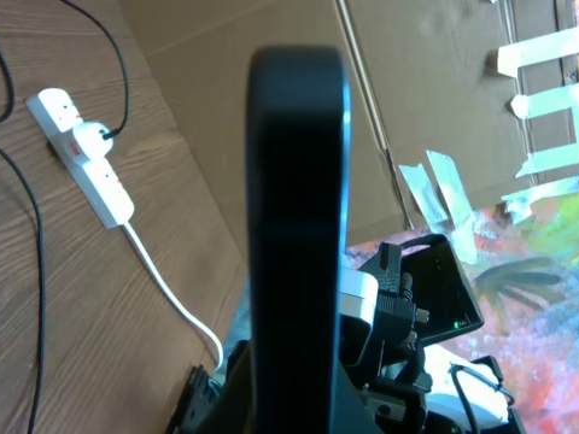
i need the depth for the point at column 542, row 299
105.7 cm
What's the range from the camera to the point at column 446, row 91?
85.1 cm
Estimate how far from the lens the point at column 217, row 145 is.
95.2 cm
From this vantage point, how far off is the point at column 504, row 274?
103.3 cm
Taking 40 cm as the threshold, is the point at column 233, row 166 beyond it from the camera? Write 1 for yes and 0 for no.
1
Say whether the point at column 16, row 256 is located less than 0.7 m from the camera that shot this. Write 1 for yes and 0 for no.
1
